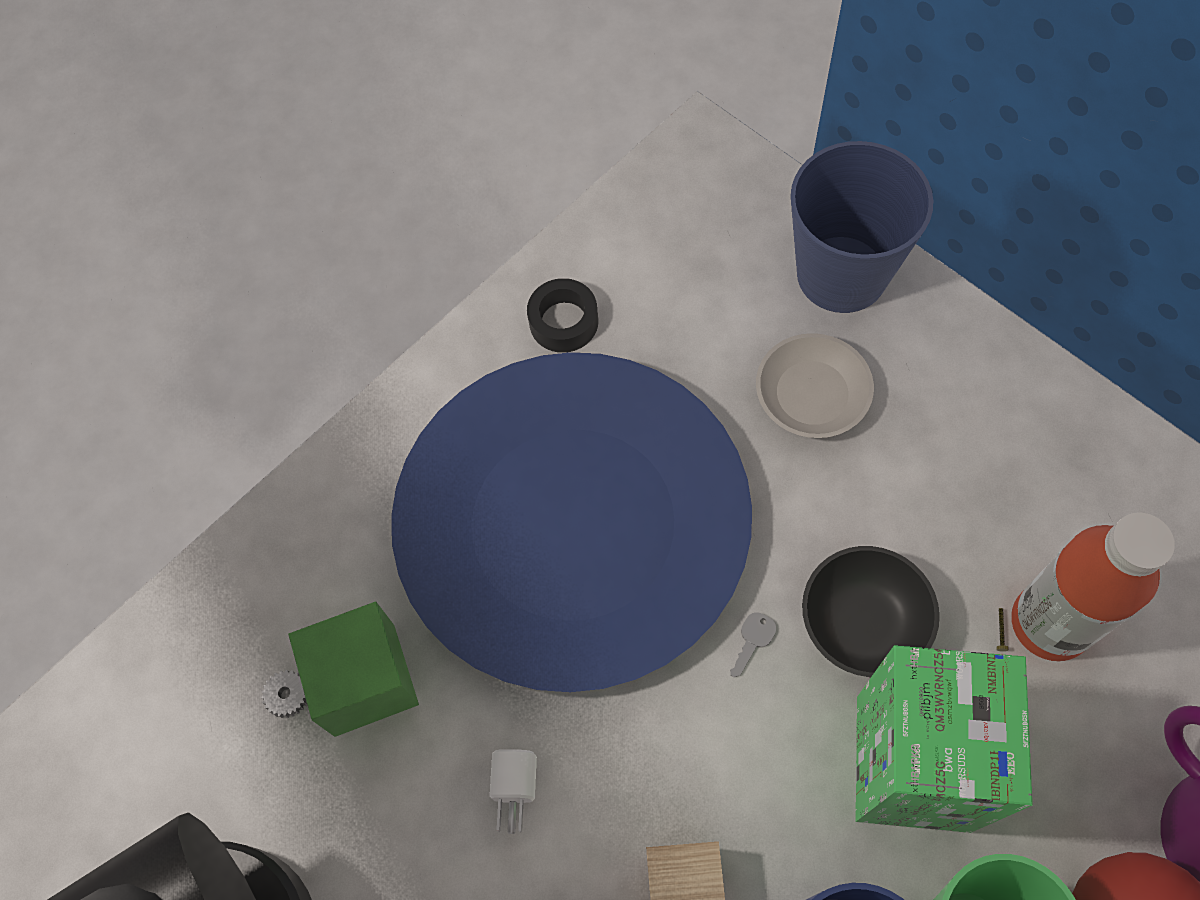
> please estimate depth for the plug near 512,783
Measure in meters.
0.692
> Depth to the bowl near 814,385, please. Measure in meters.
0.811
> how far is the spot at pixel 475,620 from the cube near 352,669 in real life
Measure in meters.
0.087
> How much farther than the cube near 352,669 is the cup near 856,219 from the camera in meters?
0.146
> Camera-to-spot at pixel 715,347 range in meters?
0.831
